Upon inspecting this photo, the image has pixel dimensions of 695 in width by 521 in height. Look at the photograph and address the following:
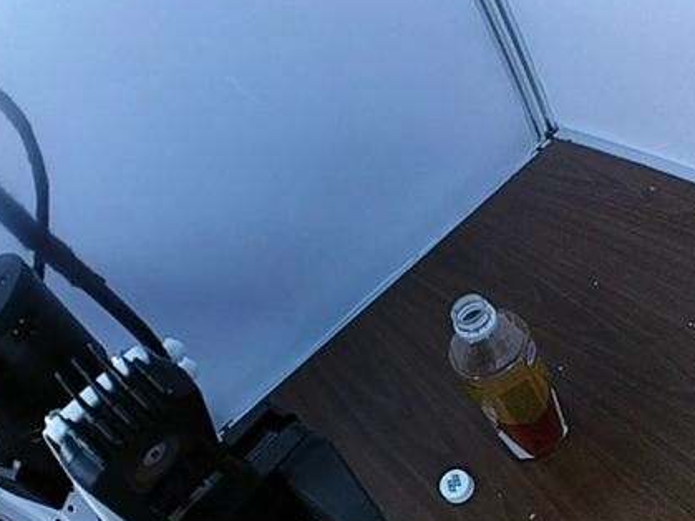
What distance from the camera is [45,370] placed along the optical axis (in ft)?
0.606

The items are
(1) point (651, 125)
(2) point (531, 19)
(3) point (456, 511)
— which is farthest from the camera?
(2) point (531, 19)

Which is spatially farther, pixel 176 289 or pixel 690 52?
pixel 176 289

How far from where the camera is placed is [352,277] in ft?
2.516

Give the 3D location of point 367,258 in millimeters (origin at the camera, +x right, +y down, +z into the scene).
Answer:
(27, -3, 767)

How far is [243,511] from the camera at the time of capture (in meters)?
0.164

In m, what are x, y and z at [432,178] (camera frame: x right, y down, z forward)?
(0.117, -0.114, 0.771)

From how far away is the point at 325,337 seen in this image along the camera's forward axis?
758 mm

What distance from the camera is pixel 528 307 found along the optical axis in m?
0.591

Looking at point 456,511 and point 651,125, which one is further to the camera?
point 651,125

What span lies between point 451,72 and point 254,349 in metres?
0.457

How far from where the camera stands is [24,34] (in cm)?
48.4

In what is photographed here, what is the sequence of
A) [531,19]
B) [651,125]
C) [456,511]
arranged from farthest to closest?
[531,19], [651,125], [456,511]

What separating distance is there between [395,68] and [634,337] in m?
0.434

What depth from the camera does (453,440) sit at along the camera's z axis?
20.68 inches

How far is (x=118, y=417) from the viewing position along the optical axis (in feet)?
0.353

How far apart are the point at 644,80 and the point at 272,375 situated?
61.5 centimetres

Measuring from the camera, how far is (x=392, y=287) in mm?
733

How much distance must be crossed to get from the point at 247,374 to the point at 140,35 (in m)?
0.448

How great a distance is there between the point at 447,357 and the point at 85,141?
45.9 centimetres

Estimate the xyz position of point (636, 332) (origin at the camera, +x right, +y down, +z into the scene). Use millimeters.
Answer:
(280, 70, 495)

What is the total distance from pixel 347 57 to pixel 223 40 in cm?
15.6

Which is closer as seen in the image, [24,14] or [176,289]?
[24,14]
